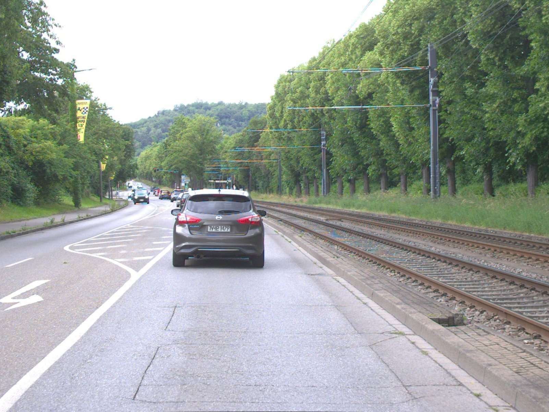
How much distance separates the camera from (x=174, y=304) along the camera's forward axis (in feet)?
50.7

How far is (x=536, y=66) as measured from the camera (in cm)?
4832

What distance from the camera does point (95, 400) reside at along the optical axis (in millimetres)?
8460

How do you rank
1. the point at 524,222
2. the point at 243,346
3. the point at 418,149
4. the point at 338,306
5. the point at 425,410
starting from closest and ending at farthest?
the point at 425,410 → the point at 243,346 → the point at 338,306 → the point at 524,222 → the point at 418,149

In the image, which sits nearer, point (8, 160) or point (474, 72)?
point (474, 72)

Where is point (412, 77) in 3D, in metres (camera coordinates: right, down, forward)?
(7.80, -7.19, 66.61)

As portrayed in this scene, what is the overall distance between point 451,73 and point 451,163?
519 cm

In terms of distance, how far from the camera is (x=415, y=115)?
2871 inches

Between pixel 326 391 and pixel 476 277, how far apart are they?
13.2 metres

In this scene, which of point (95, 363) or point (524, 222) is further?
point (524, 222)

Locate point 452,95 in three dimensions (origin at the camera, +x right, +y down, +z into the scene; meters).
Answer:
(9.96, -6.13, 65.99)

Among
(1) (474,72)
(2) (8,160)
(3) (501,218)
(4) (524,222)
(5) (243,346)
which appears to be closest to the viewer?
(5) (243,346)

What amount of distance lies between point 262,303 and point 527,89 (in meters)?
37.7

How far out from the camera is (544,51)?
50.2 meters

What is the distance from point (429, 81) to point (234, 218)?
47774mm

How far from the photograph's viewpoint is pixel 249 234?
2168cm

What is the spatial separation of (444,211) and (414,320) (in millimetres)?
40439

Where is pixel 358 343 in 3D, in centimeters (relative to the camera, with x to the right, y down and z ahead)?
(84, 137, 1175)

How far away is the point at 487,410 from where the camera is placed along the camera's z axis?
26.9 feet

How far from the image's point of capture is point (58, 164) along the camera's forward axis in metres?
78.7

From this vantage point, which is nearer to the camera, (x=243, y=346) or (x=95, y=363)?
(x=95, y=363)

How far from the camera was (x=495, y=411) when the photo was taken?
8.14 meters

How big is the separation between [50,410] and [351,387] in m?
2.42
